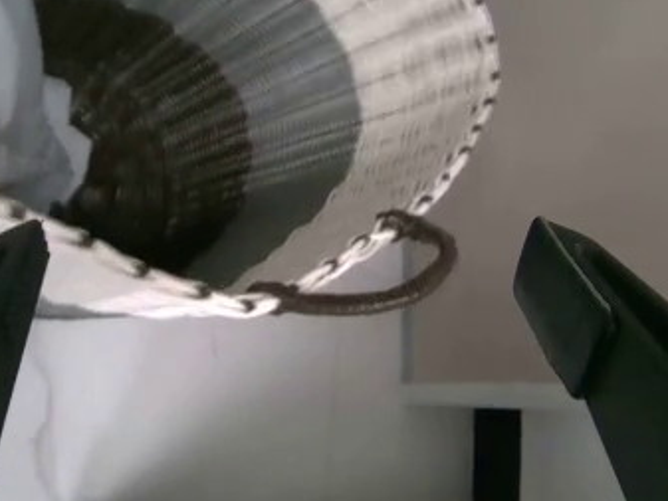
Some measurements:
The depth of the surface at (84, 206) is 0.72 m.
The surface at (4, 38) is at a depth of 0.29 m.
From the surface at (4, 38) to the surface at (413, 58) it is 0.42 m.
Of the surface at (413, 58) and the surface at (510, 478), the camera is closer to the surface at (413, 58).
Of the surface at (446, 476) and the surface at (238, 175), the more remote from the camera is the surface at (446, 476).
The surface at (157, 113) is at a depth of 0.78 m.
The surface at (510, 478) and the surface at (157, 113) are 0.83 m apart.
